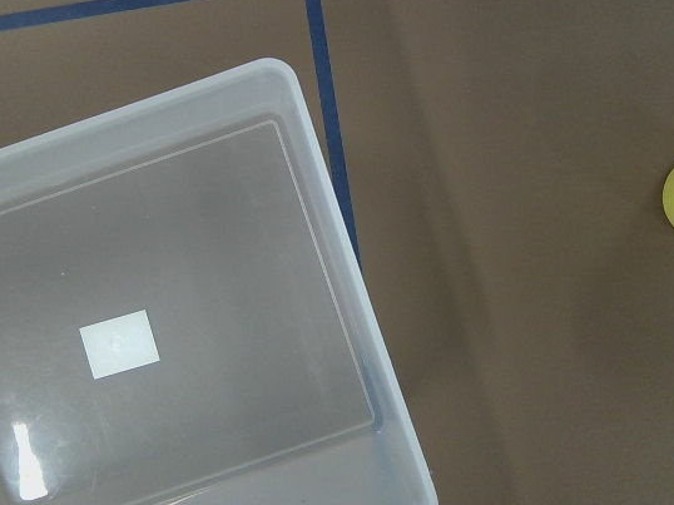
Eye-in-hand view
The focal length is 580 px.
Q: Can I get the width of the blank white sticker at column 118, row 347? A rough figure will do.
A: About 5 cm.
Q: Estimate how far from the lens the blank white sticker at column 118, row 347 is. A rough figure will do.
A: About 38 cm.
